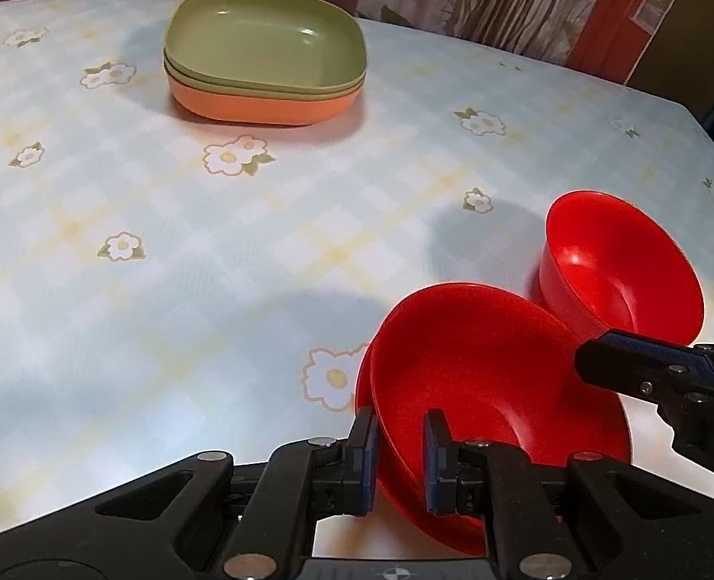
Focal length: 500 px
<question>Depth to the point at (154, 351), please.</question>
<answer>The point at (154, 351) sits about 8.0 in away.</answer>
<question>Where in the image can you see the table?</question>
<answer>(105, 196)</answer>
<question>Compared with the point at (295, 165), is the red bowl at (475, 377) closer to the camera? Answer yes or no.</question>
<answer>yes</answer>
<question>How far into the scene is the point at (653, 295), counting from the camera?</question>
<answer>Roughly 10.5 in from the viewpoint.</answer>
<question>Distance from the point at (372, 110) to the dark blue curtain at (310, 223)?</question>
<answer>I'd need a view that shows the dark blue curtain, and this one doesn't.</answer>
